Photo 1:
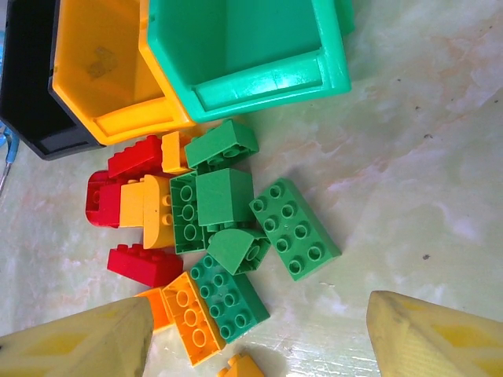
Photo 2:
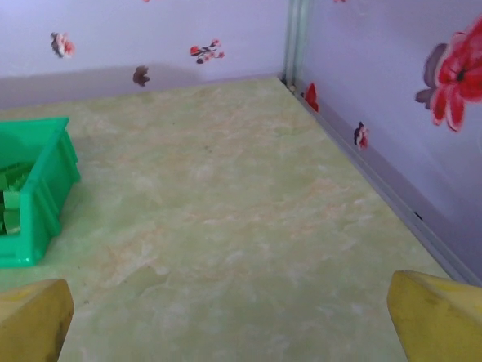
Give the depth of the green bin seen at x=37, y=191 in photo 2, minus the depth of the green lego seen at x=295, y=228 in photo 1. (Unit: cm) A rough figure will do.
10 cm.
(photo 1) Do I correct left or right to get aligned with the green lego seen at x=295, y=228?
Right.
